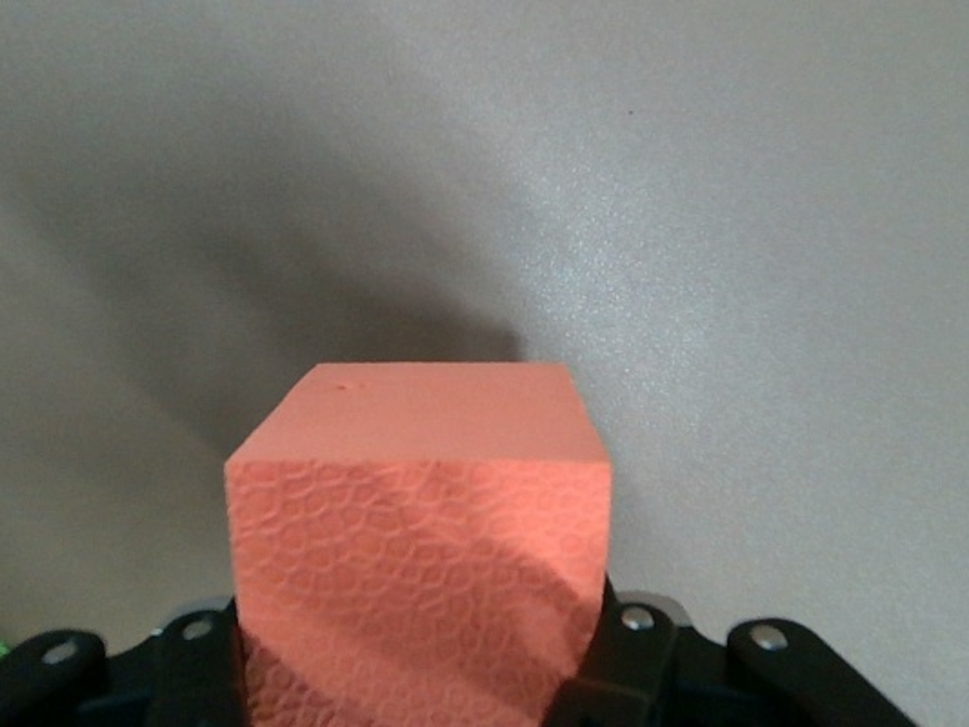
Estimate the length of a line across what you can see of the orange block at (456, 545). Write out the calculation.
True span ~ 5.7 cm
Endpoints: (231, 545), (606, 545)
Apparent span = 606 - 231 = 375 px
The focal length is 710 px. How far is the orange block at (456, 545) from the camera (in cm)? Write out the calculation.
Depth = focal length * true span / apparent span = 710 * 5.7 / 375 = 10.8 cm
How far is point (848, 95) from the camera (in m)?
0.186
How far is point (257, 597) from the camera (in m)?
0.107
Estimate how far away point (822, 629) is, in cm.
20.0
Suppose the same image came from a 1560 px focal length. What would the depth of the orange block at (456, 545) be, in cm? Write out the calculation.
Depth = focal length * true span / apparent span = 1560 * 5.7 / 375 = 23.7 cm
